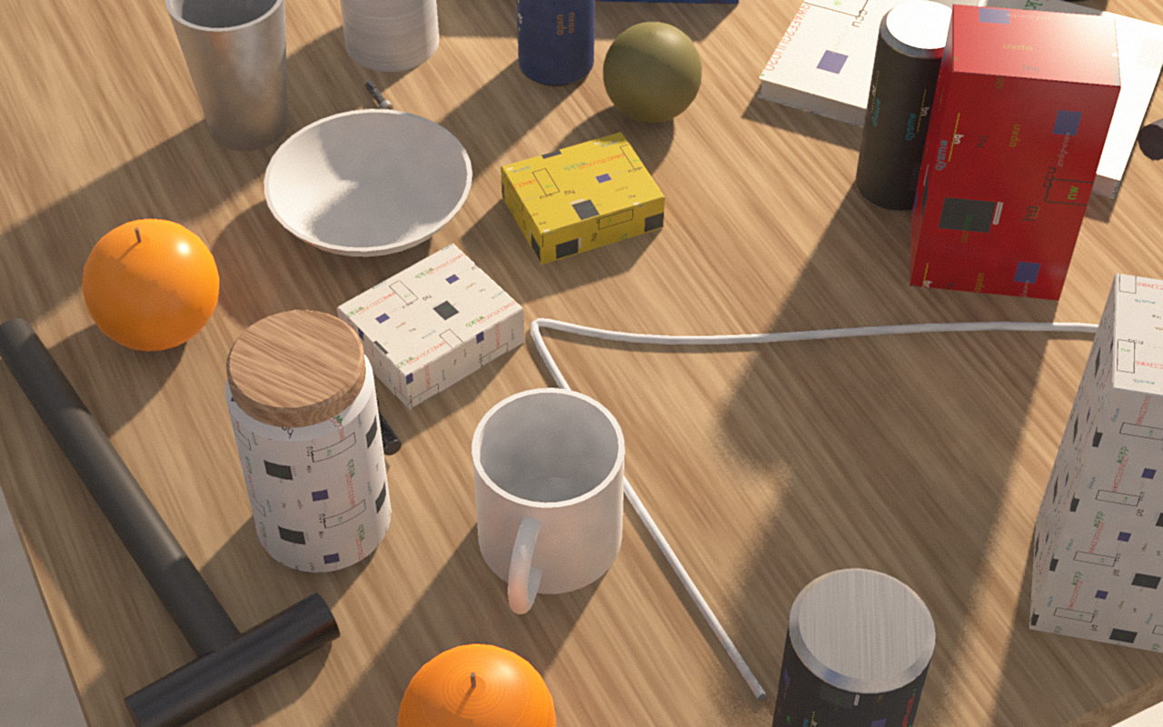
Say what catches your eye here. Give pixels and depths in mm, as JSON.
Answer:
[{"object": "box", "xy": [433, 324], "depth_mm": 1051}]

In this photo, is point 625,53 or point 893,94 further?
point 625,53

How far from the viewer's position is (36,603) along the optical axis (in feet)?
6.716

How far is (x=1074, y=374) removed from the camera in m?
1.066

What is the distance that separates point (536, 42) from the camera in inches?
47.63

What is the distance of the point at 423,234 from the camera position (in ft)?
3.610

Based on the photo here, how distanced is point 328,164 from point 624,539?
349 mm

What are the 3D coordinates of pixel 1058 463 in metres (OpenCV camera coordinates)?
(0.250, 0.052, 0.938)

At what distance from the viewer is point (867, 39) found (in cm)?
124.7

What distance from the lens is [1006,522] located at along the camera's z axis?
99.5 centimetres

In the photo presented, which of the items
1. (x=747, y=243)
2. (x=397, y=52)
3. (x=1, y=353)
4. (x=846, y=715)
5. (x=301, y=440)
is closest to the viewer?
(x=846, y=715)

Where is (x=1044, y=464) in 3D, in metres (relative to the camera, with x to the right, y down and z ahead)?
(0.264, 0.058, 1.022)

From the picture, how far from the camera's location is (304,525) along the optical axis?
0.933m

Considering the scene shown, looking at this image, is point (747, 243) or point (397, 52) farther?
point (397, 52)

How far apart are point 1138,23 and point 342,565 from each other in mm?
692

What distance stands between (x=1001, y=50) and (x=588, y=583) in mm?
374

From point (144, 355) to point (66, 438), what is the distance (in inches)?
3.50

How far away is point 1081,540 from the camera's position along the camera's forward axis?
88.4cm
